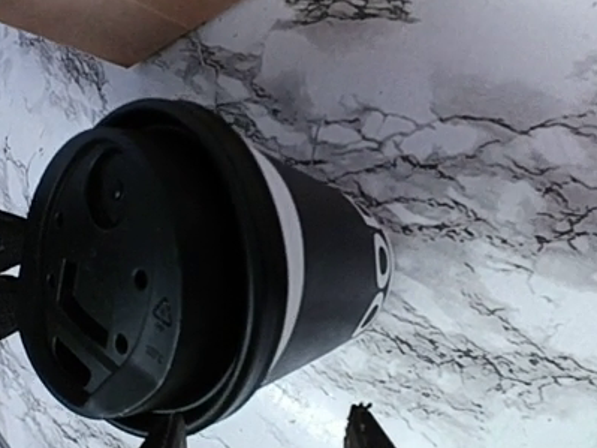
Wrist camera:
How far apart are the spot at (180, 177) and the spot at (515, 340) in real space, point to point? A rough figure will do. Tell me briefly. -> Approximately 14 centimetres.
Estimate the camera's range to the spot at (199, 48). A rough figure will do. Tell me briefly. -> Looks like 27 centimetres.
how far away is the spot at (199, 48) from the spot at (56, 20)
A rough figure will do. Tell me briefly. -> Approximately 8 centimetres.
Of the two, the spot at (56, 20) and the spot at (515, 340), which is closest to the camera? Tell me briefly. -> The spot at (515, 340), by the look of it.
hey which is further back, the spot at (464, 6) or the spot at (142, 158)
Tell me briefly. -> The spot at (464, 6), by depth.
